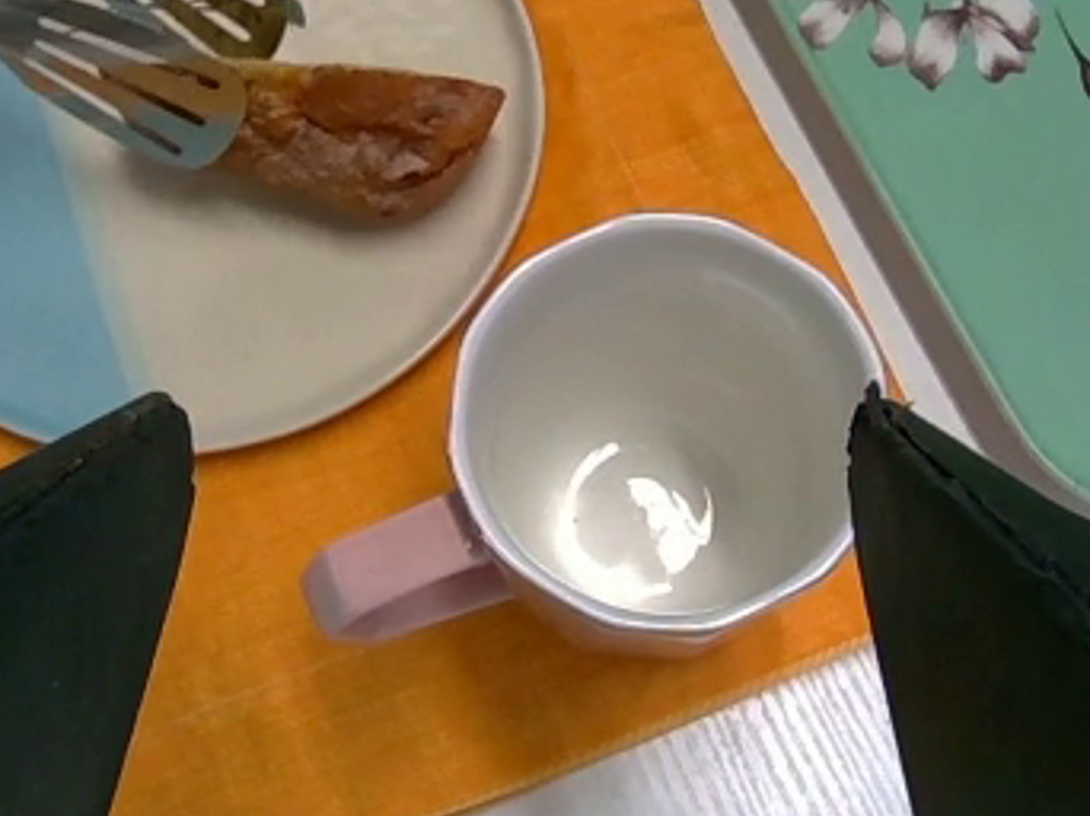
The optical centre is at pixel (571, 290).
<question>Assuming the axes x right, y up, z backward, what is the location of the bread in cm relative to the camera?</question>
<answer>(-5.7, 4.3, -34.2)</answer>
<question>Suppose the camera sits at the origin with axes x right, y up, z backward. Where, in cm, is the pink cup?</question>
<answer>(2.1, -3.7, -32.7)</answer>
